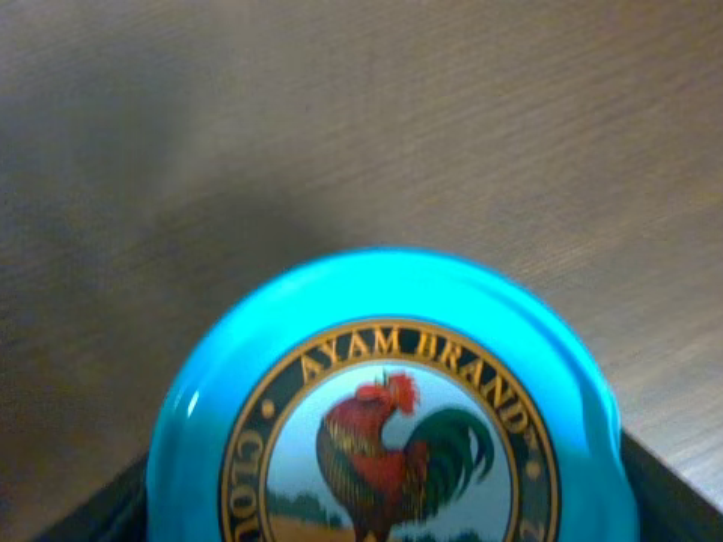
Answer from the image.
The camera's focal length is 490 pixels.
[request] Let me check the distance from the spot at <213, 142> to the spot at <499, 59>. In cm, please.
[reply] Around 10.6 cm.
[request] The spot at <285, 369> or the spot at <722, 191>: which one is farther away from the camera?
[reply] I think the spot at <722, 191>.
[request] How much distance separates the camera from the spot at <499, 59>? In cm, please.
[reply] It's roughly 17.2 cm from the lens.
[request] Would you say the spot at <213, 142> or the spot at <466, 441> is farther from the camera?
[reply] The spot at <213, 142>, it's more distant.
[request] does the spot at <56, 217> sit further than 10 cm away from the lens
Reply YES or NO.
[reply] YES.
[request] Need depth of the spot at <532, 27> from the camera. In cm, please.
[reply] 17.3 cm, roughly.
